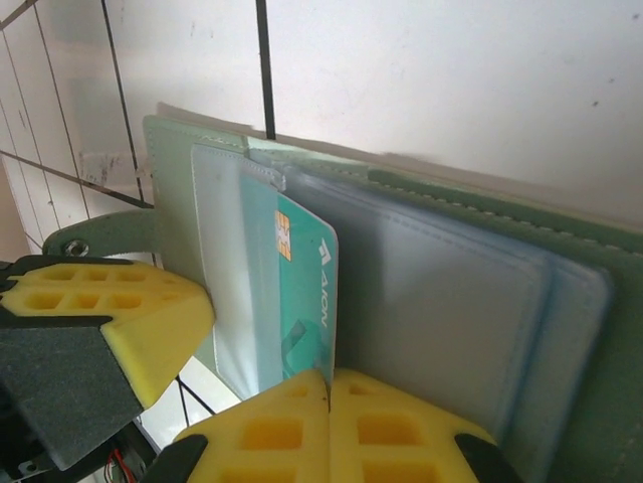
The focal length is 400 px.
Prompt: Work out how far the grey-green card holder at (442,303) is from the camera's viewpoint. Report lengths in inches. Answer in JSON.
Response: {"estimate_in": 2.8}

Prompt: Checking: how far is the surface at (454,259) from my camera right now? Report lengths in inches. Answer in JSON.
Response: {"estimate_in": 2.7}

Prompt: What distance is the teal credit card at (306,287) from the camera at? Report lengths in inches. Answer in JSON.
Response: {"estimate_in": 3.6}

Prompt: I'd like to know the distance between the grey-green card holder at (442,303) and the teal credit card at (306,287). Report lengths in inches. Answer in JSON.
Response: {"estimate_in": 1.2}

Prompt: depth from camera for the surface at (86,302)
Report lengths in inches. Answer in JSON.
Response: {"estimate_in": 5.2}

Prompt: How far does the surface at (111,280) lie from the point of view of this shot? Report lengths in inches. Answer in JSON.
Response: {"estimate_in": 5.7}

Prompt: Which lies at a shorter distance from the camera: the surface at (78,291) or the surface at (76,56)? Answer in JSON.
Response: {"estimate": "surface at (78,291)"}

